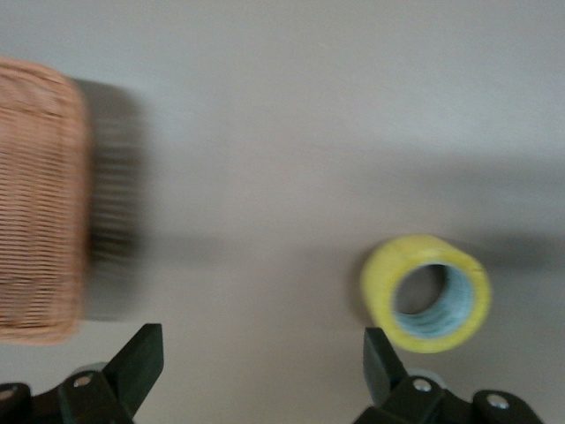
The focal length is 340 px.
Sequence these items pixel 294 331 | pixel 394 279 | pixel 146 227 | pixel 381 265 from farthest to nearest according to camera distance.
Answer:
1. pixel 294 331
2. pixel 146 227
3. pixel 381 265
4. pixel 394 279

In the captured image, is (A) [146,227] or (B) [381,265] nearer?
(B) [381,265]

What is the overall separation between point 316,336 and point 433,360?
13.5cm

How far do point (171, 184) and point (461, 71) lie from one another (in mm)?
302

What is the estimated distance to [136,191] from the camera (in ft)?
1.128

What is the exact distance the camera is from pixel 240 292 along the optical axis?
0.367 meters

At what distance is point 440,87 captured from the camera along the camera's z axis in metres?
0.327

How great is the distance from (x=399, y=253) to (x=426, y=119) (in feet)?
0.437

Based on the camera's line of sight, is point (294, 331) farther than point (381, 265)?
Yes

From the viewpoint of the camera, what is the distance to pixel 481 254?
0.358 metres

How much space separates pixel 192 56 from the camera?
1.052 ft

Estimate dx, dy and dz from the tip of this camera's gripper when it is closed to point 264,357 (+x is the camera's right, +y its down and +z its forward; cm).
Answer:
(-1.3, 9.6, 21.8)

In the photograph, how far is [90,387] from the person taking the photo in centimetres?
10.1

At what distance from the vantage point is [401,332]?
0.319 meters

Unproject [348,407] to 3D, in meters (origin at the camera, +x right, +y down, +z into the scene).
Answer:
(0.073, 0.223, 0.395)

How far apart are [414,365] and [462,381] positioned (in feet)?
0.202

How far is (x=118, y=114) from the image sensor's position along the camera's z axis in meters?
0.329

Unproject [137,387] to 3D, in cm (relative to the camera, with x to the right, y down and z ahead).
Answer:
(-5.5, 6.3, 12.5)

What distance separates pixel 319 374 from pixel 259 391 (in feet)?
0.232

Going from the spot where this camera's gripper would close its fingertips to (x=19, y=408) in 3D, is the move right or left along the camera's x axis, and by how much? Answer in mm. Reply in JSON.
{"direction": "left", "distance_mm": 63}

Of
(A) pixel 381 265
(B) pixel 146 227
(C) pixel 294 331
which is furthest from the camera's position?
(C) pixel 294 331

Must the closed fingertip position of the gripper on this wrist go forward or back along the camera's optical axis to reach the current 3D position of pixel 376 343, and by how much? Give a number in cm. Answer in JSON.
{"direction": "back", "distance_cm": 3.2}

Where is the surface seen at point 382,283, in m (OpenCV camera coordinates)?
(0.090, 0.063, 0.316)

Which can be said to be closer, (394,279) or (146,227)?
(394,279)

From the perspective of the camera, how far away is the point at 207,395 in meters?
0.391

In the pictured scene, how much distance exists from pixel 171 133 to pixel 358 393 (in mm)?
350

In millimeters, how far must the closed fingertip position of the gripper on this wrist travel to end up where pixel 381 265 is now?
195
